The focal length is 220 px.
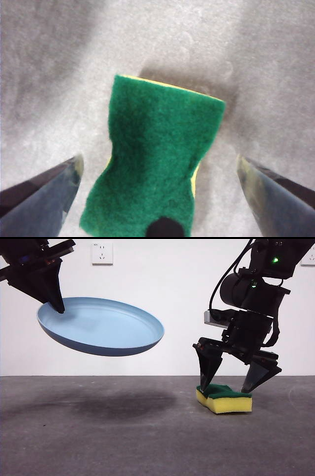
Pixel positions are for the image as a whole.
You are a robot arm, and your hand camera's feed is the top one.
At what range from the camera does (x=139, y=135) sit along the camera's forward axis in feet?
0.427

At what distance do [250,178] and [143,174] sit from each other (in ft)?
0.192

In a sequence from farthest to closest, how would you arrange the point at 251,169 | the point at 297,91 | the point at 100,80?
1. the point at 100,80
2. the point at 297,91
3. the point at 251,169

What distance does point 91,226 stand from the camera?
0.138m

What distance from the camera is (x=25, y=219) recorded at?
0.269 ft

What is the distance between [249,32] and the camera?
0.154 metres

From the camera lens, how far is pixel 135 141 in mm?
131

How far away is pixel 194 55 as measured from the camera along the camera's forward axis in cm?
16.0

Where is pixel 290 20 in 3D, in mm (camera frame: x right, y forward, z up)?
(87, 150, 66)

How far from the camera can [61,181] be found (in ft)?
0.343

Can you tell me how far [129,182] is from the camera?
0.442ft

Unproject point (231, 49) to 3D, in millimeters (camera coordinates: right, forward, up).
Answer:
(49, 156, 48)

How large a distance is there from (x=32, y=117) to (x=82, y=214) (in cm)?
8.9

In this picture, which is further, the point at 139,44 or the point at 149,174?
the point at 139,44

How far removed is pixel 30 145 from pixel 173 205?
0.126 m

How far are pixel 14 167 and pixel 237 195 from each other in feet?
0.571

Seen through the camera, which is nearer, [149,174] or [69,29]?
[149,174]

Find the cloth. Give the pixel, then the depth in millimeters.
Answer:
(153, 163), 128 millimeters
